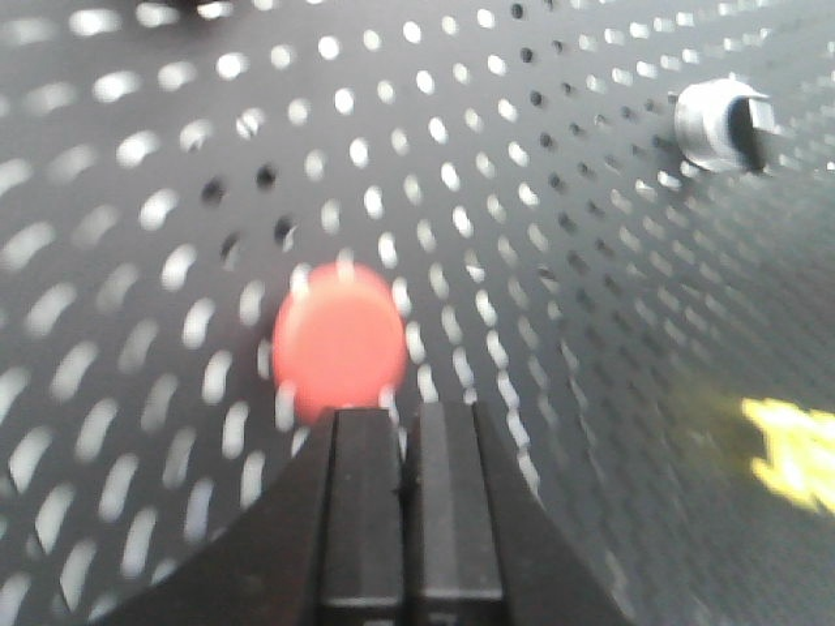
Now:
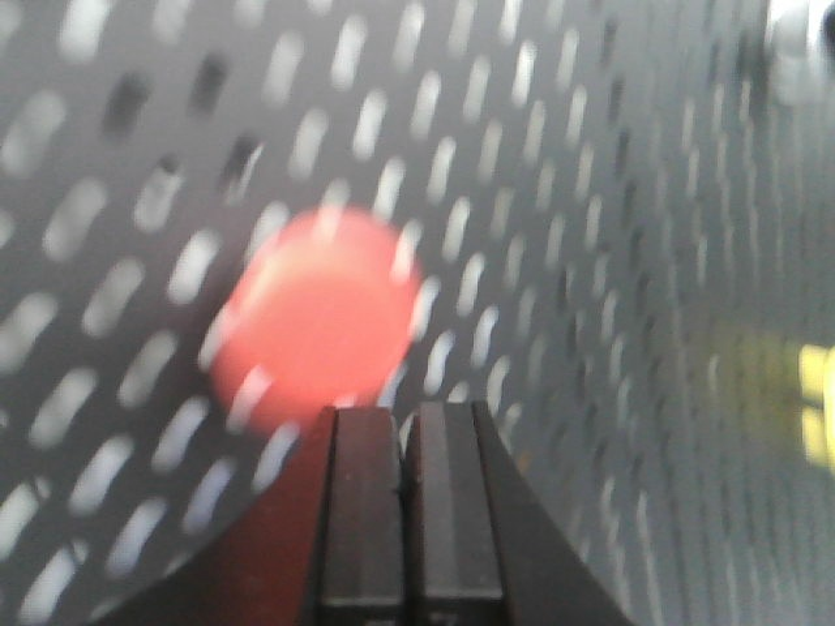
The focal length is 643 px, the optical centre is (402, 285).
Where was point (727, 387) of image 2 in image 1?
[707, 436]
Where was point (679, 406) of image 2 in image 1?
[660, 449]
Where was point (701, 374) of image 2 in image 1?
[680, 422]
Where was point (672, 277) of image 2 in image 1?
[644, 332]
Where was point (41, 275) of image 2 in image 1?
[139, 310]
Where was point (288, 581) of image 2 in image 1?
on the gripper
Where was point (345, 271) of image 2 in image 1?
[358, 311]
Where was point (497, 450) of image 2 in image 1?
on the gripper
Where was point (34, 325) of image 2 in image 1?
[132, 346]
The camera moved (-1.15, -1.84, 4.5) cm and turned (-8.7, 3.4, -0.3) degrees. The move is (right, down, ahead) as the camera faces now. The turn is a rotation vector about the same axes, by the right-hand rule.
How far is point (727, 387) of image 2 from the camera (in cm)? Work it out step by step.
Match in image 1: (707, 436)
Lens distortion: small
Corrected for the turn = (707, 436) rotated by (8.7, -3.4, 0.3) degrees = (655, 335)
Disparity in x = 655 − 727 = -72 px
Pixels from centre = 655 − 402 = 253 px
Depth = (focal length × move right − pixels from centre × move ahead) / disparity = (643 × (-1.15) − 253 × 4.5) / (-72) = (-739.45 − 1138.5) / (-72) = -1877.95 / (-72) = 26.1 cm
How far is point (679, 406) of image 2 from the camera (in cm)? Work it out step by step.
Match in image 1: (660, 449)
Lens distortion: small
Corrected for the turn = (660, 449) rotated by (8.7, -3.4, 0.3) degrees = (610, 347)
Disparity in x = 610 − 679 = -69 px
Pixels from centre = 610 − 402 = 208 px
Depth = (focal length × move right − pixels from centre × move ahead) / disparity = (643 × (-1.15) − 208 × 4.5) / (-69) = (-739.45 − 936) / (-69) = -1675.45 / (-69) = 24.3 cm
